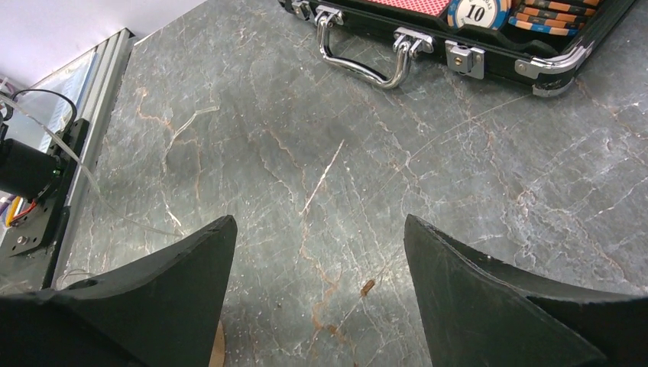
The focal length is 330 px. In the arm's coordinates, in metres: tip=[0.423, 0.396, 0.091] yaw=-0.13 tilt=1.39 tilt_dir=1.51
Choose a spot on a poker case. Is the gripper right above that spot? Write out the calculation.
Poker case: pixel (536, 59)
Spot straight below the gripper: (367, 264)
Gap right in the image ≈ 0.117 m
Gap up in the image ≈ 0.093 m
Image right, in the arm's axes = (cos(yaw), sin(yaw)) = (cos(-0.13), sin(-0.13)) = (0.992, -0.130)
Image up, in the arm's axes = (-sin(yaw), cos(yaw)) = (0.130, 0.992)
Move = gap right × image right + gap up × image up = 0.117 × (0.992, -0.130) + 0.093 × (0.130, 0.992) = (0.128, 0.077) m
Target = tip + move = (0.423, 0.396) + (0.128, 0.077) = (0.551, 0.473) m
Length of the move = √(0.128² + 0.077²) = 0.149 m
Lined up (within 0.02 m)? 0.149 ≥ 0.02, so no
